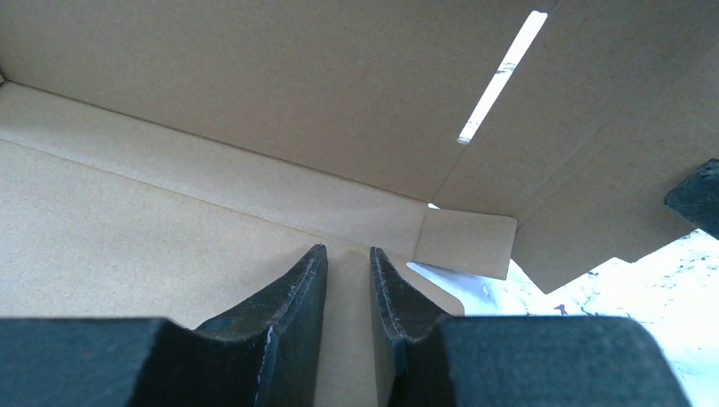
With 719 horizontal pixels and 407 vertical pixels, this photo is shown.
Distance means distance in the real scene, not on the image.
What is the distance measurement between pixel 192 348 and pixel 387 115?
0.102m

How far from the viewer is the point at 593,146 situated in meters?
0.110

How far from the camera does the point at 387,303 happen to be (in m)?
0.087

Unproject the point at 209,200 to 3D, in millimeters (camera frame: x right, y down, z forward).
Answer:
(-64, -3, 154)

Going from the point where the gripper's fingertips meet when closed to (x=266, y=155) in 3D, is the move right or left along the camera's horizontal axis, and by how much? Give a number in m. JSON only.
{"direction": "left", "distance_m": 0.036}

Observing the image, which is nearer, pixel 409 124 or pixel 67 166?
pixel 409 124

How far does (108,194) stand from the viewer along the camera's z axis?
0.486 feet

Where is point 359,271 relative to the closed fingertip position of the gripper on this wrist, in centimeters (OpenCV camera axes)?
(0.6, 0.7, -0.3)

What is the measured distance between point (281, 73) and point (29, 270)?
0.114 metres

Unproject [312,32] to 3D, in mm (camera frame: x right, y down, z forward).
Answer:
(-15, -53, 110)

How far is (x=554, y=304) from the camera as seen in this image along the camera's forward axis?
6.23 inches

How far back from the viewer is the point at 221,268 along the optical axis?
14.2 cm

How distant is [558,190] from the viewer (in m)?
0.126

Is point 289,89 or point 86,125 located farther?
point 86,125

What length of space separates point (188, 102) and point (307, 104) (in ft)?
0.173

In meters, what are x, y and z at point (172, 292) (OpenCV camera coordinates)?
(-0.070, 0.031, 0.135)

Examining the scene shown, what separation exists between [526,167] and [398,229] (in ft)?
0.184

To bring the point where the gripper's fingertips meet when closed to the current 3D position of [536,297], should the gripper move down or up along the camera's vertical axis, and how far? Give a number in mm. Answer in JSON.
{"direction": "down", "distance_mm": 20}

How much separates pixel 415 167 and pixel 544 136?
48 millimetres

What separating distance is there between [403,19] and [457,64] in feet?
0.065

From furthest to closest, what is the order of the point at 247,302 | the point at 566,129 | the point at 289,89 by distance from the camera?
the point at 289,89, the point at 566,129, the point at 247,302

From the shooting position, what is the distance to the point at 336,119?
13.5cm

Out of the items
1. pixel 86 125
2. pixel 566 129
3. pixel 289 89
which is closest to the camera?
pixel 566 129

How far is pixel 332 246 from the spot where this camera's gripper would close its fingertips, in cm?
0.6

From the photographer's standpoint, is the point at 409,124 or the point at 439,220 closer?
the point at 409,124

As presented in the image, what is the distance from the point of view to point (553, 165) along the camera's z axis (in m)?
0.121

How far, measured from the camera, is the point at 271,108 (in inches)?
5.47
